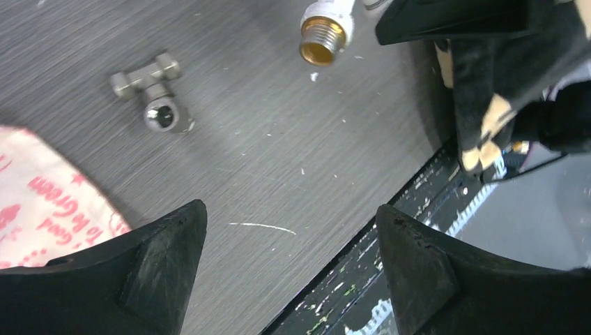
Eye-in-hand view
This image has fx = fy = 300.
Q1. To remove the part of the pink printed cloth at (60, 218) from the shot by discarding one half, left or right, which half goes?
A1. Left.

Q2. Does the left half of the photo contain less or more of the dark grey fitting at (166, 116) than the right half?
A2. More.

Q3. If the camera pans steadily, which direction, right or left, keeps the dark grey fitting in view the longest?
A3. Left.

